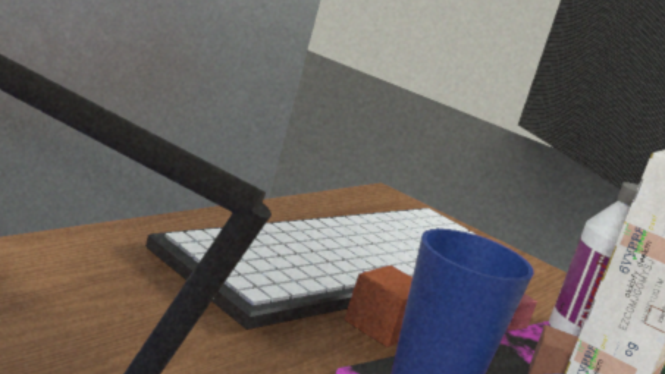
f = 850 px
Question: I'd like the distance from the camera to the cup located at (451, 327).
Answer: I'd estimate 487 millimeters.

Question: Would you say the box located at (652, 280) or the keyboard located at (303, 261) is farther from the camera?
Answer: The keyboard is further away.

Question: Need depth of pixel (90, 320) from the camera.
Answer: The camera is 541 millimeters from pixel (90, 320).

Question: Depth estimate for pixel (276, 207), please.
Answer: It's about 833 millimeters away.

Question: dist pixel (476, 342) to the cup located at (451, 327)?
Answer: 17 millimeters or so.

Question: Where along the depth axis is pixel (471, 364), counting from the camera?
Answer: It's about 497 millimeters away.

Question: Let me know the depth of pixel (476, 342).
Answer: About 490 millimeters from the camera.

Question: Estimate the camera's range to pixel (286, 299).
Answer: Looks like 614 millimeters.

